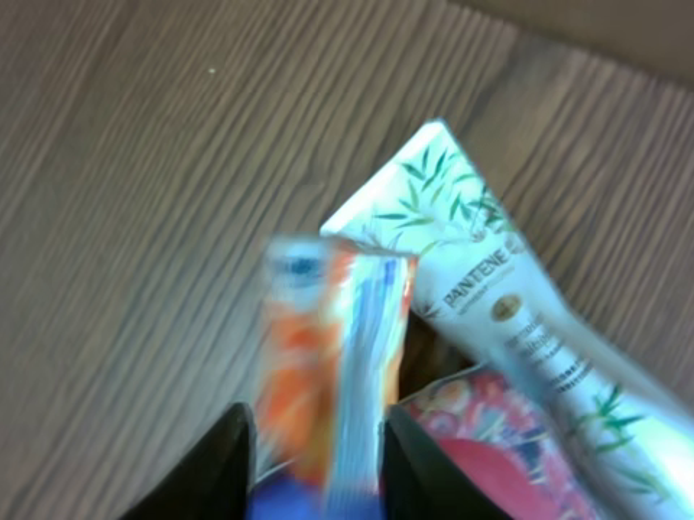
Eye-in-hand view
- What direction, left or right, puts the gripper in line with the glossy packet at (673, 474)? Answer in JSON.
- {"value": "right"}
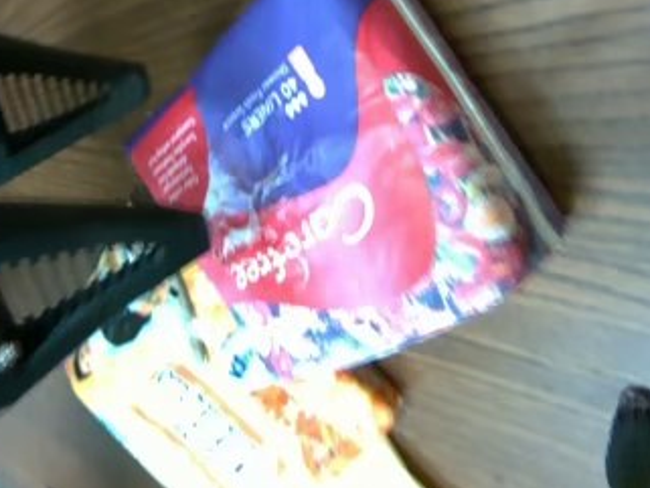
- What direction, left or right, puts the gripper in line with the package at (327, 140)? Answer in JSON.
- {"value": "right"}
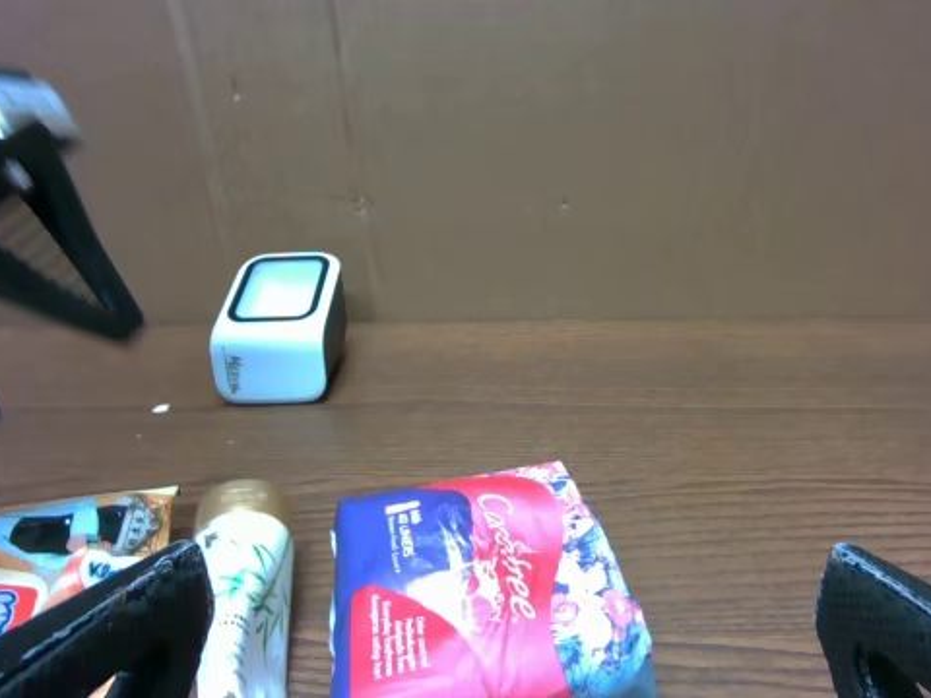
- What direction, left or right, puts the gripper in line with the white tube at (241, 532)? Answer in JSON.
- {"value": "left"}
